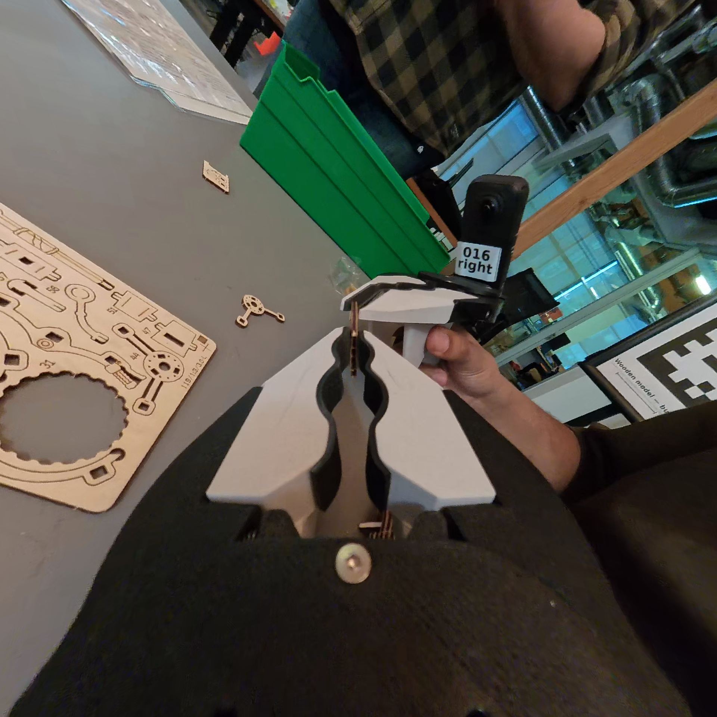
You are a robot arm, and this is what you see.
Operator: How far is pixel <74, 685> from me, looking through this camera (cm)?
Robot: 4 cm.
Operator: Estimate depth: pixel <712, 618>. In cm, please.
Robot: 16 cm.
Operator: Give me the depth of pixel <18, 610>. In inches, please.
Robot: 3 in.
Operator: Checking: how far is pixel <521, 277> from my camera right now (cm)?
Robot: 232 cm.
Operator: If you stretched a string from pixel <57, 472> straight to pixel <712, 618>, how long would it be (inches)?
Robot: 12 in.
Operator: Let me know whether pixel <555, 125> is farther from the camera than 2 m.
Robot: Yes.
